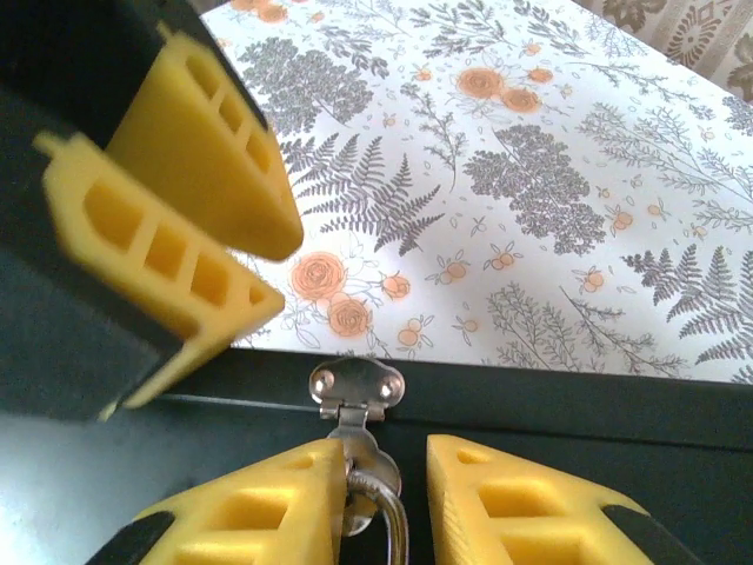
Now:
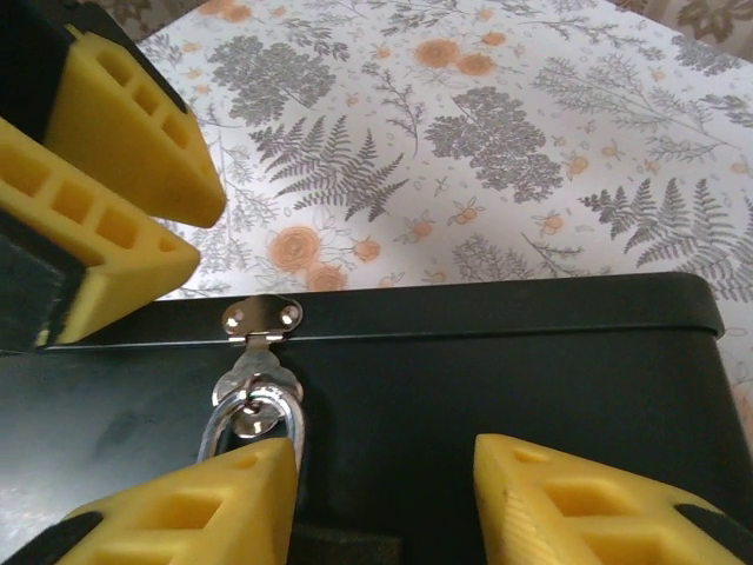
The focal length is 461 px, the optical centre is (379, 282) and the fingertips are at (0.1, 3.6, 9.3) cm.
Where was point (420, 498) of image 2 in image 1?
out of view
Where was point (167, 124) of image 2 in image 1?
[250, 144]
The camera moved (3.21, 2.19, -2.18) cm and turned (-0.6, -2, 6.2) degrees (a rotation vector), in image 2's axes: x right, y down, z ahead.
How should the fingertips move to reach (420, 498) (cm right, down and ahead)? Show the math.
Match in image 1: out of view, so can't triangulate
Depth by eye ~ 10.3 cm
Right of the camera = (x - centre x) * depth / focal length = (420 - 379) * 10.3 / 461 = 0.9 cm
Down from the camera = (y - centre y) * depth / focal length = (498 - 282) * 10.3 / 461 = 4.8 cm
From the fingertips = (right, down, depth) - fingertips = (0.9, 4.8, 10.3) - (0.1, 3.6, 9.3) = (0.8, 1.2, 1.0) cm
Between the fingers? maybe
